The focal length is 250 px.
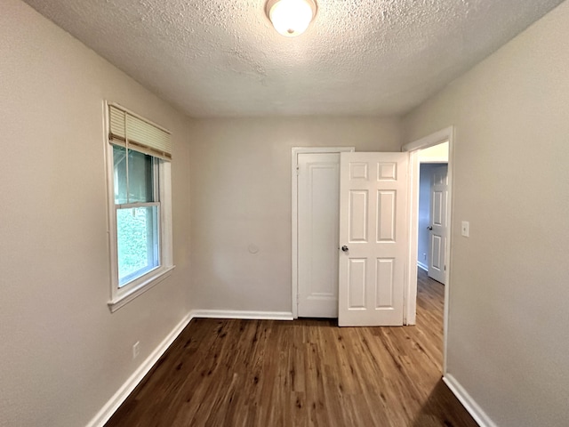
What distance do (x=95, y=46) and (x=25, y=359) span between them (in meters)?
1.71

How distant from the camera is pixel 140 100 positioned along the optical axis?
6.60 feet

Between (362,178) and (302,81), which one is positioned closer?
(302,81)

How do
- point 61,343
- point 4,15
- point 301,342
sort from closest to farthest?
point 4,15
point 61,343
point 301,342

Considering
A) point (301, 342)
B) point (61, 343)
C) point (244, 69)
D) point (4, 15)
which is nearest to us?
point (4, 15)

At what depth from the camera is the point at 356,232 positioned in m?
2.79

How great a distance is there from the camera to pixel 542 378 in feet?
4.10

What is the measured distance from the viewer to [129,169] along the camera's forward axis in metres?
2.04

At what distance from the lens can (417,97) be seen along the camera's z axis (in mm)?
2262

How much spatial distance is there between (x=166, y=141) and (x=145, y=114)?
1.18 ft

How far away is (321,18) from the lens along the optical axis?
1.25m

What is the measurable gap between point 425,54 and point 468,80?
440mm

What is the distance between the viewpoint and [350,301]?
2.84m

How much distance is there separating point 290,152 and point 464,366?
245 centimetres

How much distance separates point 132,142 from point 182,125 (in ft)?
3.29

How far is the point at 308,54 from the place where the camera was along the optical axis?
1.58 meters

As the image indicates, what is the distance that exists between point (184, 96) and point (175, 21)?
1.06 meters

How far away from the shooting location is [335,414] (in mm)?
1700

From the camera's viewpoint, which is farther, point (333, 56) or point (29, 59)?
point (333, 56)

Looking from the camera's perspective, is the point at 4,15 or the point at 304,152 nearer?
the point at 4,15

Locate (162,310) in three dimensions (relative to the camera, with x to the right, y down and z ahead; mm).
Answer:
(-1169, 923, 2414)

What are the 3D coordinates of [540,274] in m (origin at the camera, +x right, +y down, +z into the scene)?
(1.28, 0.30, 1.26)

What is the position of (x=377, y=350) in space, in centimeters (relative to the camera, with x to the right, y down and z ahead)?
(88, 131, 240)
